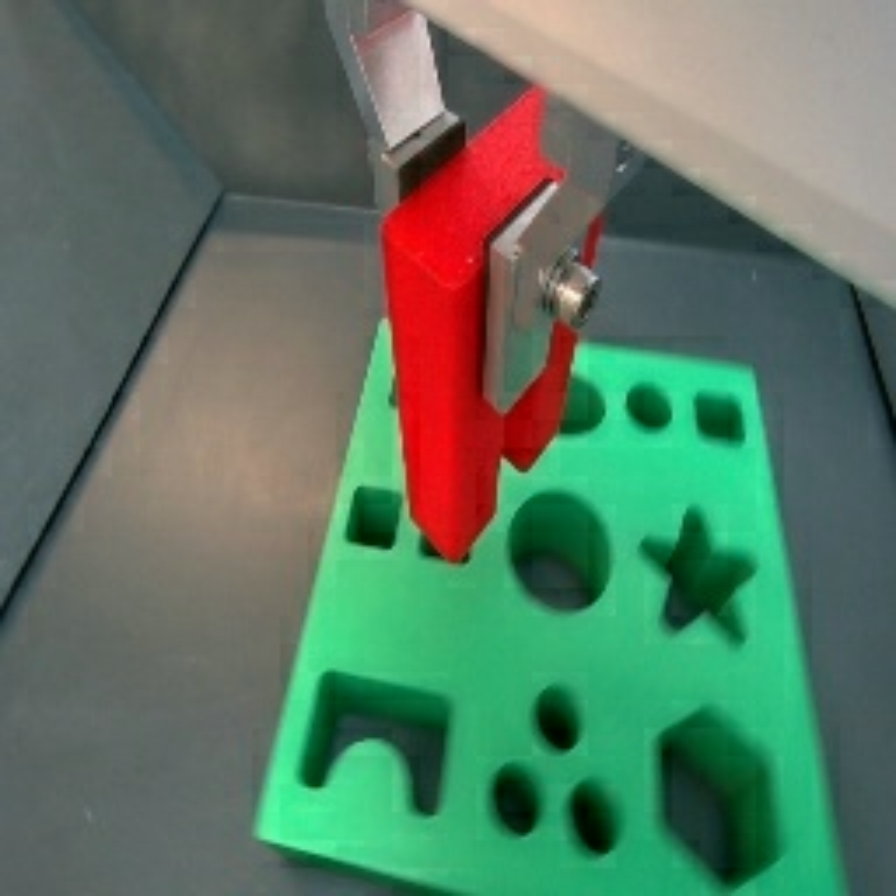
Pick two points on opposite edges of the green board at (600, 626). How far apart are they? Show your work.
Real span ≈ 22.7 cm
Opposite edges: (313, 599), (801, 646)
Span in pixels = √((801 - 313)² + (646 - 599)²) = 490 px
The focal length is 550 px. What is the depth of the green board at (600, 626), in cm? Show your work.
Distance = focal length × real span / span in pixels = 550 × 22.7 / 490 = 25.5 cm
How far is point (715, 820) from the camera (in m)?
0.258
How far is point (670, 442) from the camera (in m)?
0.300
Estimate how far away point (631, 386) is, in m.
0.318
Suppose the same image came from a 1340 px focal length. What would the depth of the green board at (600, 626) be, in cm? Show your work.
Distance = focal length × real span / span in pixels = 1340 × 22.7 / 490 = 62.1 cm
